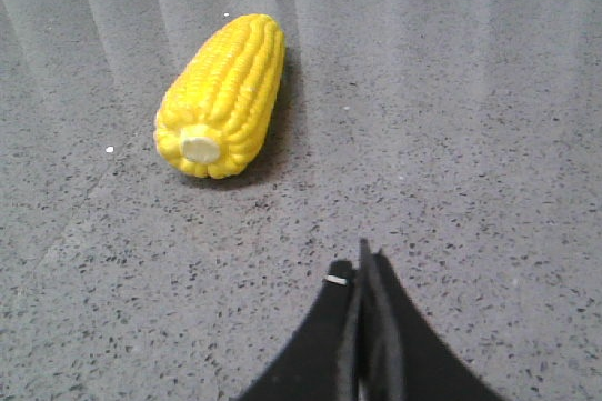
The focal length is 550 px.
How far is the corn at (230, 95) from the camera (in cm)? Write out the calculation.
True size ~ 4.8 cm
Opposite edges: (176, 80), (272, 107)
Size in the image = sqrt((272 - 176)**2 + (107 - 80)**2) = 100 px
Distance from the camera = focal length * true size / size in the image = 550 * 4.8 / 100 = 26.4 cm
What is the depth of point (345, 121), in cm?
31.2
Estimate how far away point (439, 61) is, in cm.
38.2
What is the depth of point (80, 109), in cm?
34.1
